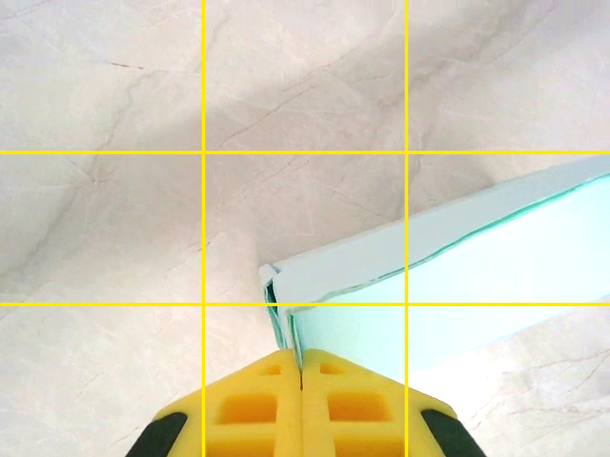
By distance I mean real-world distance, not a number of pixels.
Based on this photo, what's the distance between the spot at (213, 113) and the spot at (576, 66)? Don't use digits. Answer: Twenty-four centimetres
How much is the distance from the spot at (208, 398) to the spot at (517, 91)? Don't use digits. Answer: Twenty-six centimetres
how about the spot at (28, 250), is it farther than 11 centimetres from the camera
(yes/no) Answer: Yes
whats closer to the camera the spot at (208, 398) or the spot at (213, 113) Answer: The spot at (208, 398)
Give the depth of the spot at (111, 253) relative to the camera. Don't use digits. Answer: Twenty centimetres
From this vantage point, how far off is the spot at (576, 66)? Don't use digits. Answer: Twenty-four centimetres
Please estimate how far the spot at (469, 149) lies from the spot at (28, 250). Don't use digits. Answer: Twenty-six centimetres
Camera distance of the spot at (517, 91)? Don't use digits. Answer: Twenty-four centimetres
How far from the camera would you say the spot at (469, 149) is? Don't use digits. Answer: Twenty-three centimetres
